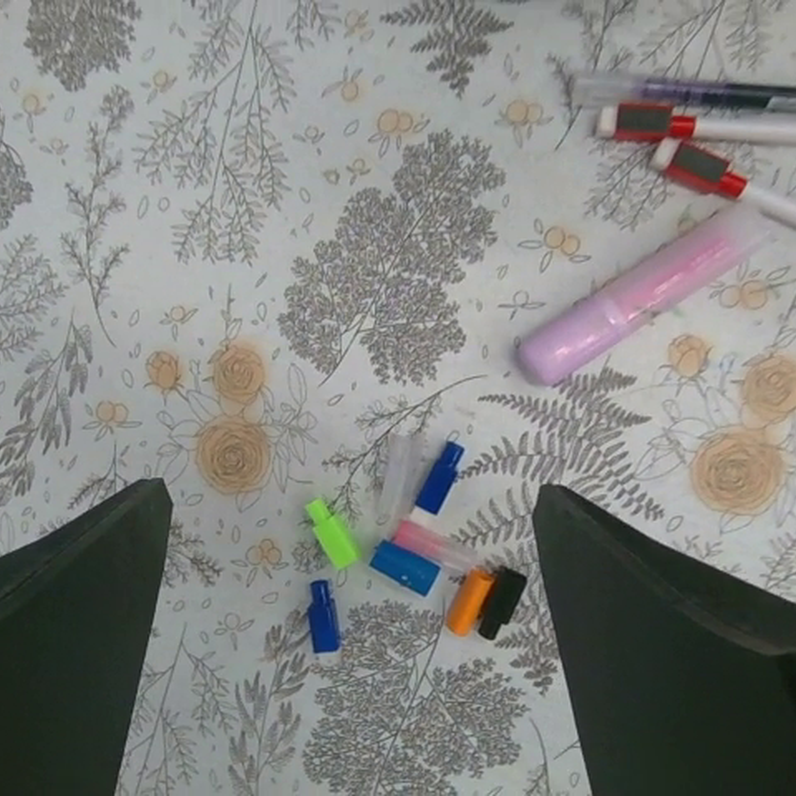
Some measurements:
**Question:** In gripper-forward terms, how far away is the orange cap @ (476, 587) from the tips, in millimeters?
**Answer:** 68 millimeters.

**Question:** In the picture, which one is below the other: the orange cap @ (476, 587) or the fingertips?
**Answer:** The orange cap @ (476, 587) appears below the fingertips in the picture.

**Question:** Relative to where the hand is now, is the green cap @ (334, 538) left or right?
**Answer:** Should be left.

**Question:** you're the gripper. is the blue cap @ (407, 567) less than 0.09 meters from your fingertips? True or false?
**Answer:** False

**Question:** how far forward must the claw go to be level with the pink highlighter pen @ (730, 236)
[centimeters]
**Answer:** 17.0 centimeters forward.

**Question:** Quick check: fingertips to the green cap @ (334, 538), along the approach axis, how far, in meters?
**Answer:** About 0.089 meters.

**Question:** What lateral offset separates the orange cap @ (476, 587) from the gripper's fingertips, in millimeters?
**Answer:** It's 54 millimeters right.

